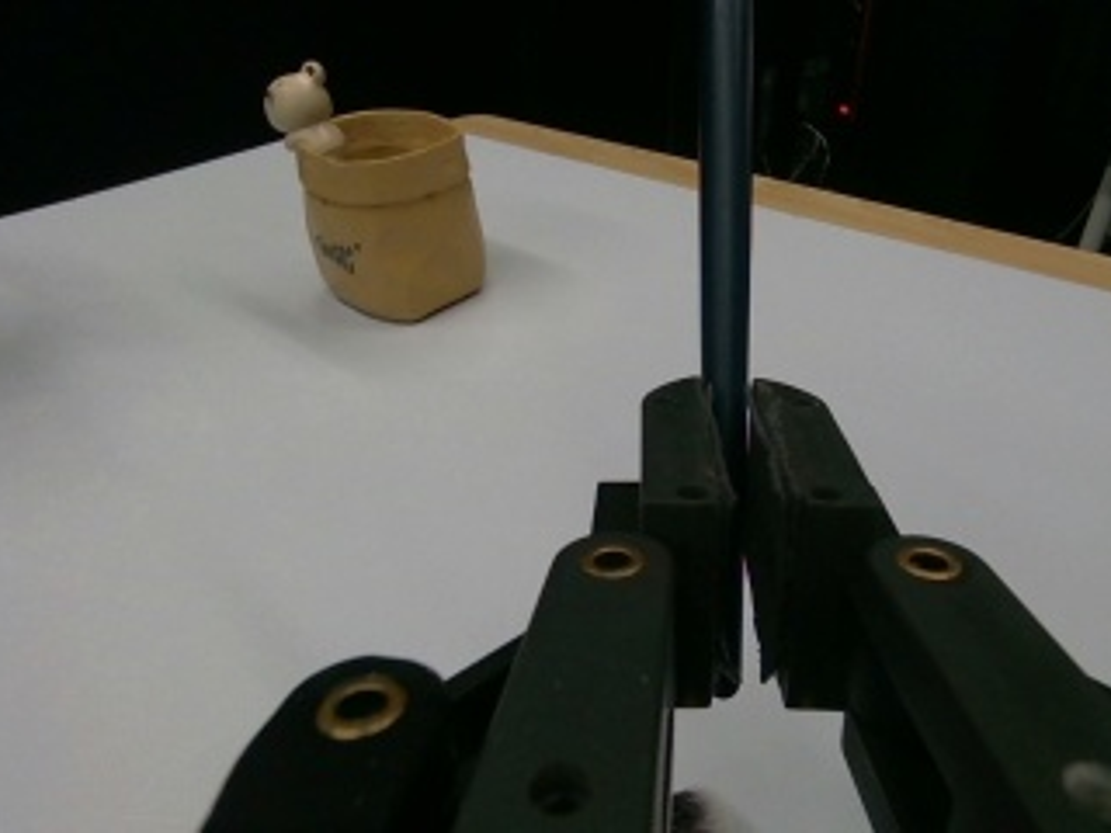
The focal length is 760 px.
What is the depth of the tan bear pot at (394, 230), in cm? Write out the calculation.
True size ~ 7.4 cm
Edge pixels: (311, 231), (475, 198)
Size in pixels = sqrt((475 - 311)**2 + (231 - 198)**2) = 167 px
Distance from the camera = focal length * true size / size in pixels = 760 * 7.4 / 167 = 33.7 cm
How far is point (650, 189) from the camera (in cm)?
48.7
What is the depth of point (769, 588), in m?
0.08
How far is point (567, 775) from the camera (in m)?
0.05
